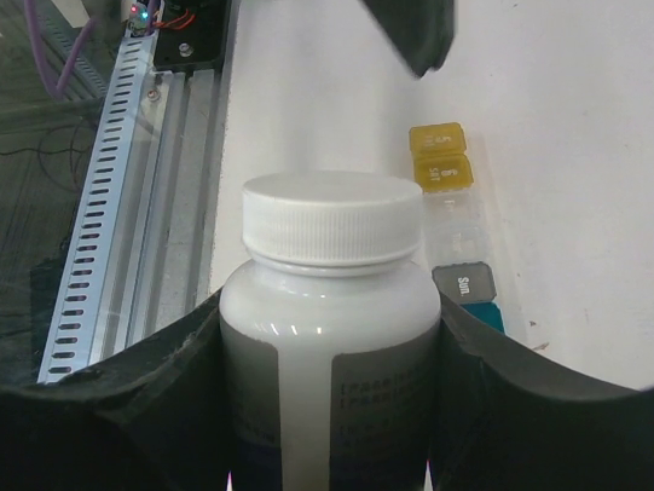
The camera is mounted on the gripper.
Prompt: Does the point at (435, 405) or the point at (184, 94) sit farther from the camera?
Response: point at (184, 94)

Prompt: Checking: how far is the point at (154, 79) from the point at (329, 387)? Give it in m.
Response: 0.454

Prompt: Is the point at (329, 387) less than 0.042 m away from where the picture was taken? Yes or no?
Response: no

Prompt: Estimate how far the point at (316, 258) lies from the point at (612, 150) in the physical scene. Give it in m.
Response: 0.360

